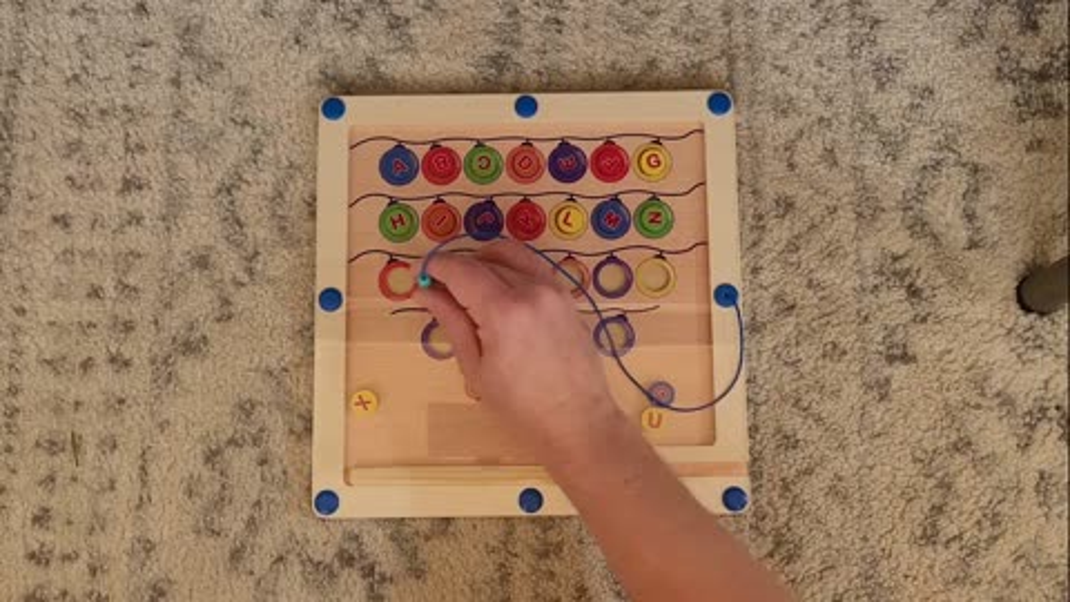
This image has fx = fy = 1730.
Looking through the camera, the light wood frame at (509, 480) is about 119.5 cm away.
